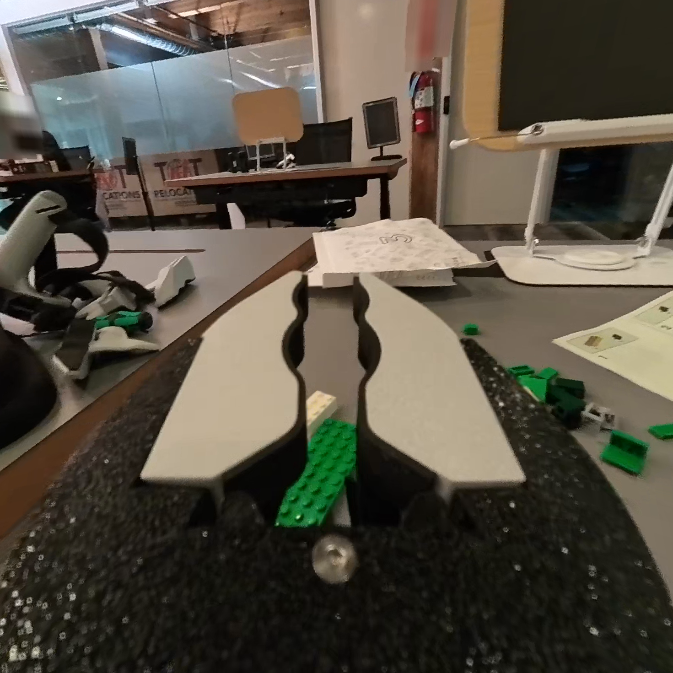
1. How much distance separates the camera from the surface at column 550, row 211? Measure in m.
about 3.6 m
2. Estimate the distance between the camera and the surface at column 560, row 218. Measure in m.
about 3.6 m
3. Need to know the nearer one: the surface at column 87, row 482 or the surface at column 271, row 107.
the surface at column 87, row 482
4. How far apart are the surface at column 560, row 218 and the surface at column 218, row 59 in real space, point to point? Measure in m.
about 3.8 m
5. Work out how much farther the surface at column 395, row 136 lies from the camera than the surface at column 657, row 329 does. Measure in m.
about 2.3 m
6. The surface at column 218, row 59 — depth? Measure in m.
about 3.5 m
